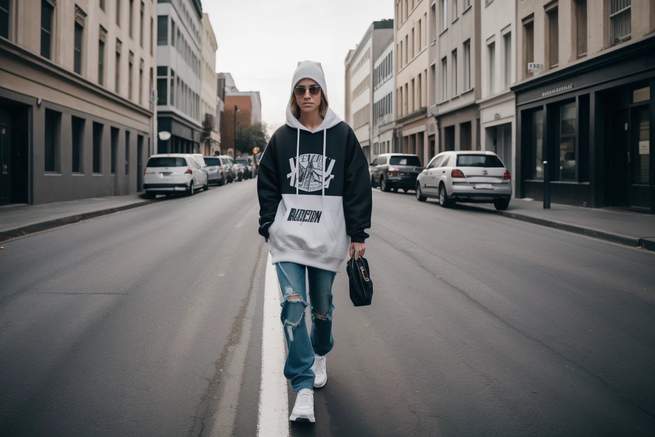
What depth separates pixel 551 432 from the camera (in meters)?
3.13

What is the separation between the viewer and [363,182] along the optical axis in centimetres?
345

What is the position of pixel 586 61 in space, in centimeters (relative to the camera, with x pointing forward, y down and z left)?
(1786, -433, -713)

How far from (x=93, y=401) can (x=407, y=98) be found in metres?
44.8

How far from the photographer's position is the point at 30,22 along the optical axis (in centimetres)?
1844

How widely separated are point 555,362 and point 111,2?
27.2 meters

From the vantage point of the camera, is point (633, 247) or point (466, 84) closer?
point (633, 247)

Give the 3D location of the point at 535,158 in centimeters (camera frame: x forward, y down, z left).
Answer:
(2262, -208, -728)

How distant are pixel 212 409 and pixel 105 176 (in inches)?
947

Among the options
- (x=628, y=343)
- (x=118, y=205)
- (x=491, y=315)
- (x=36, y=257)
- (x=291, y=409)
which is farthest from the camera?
(x=118, y=205)

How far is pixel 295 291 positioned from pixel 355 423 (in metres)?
0.73

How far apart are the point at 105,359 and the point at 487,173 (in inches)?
569

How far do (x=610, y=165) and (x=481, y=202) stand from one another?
12.0 ft

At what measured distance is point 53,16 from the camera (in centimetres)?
2059

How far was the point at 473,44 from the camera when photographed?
2925 centimetres

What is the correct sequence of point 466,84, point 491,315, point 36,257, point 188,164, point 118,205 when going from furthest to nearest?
point 466,84, point 188,164, point 118,205, point 36,257, point 491,315

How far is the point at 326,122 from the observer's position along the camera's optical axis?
347 centimetres

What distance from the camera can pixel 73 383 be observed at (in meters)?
3.80

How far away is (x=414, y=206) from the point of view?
741 inches

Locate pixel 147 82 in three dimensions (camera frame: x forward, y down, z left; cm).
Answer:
(3447, -725, 959)

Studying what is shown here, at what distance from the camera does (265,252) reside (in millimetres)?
9344

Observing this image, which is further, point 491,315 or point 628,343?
point 491,315

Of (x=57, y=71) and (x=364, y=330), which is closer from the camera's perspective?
(x=364, y=330)
